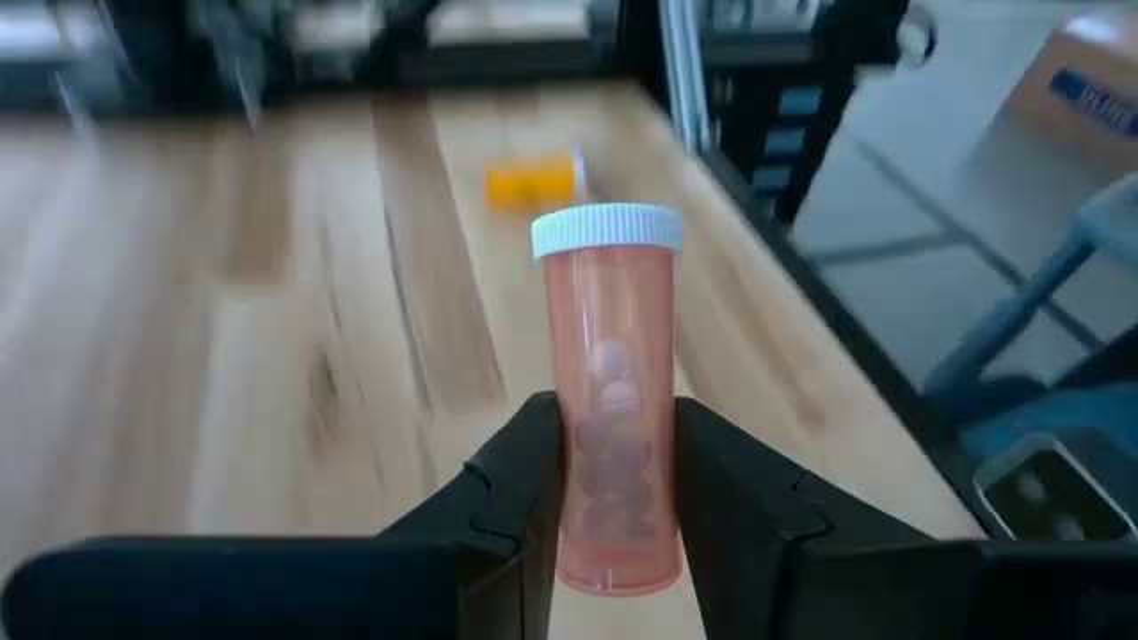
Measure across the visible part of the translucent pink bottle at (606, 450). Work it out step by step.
Real size ≈ 6.5 cm
Edges: (606, 205), (606, 594)
Size in pixels = 594 − 205 = 389 px
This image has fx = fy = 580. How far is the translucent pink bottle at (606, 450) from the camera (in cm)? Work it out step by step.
Depth = focal length × real size / size in pixels = 580 × 6.5 / 389 = 9.7 cm
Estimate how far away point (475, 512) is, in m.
0.063
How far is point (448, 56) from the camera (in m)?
0.476
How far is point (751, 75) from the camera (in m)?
0.528
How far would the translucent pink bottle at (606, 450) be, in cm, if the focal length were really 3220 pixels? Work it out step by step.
Depth = focal length × real size / size in pixels = 3220 × 6.5 / 389 = 53.8 cm
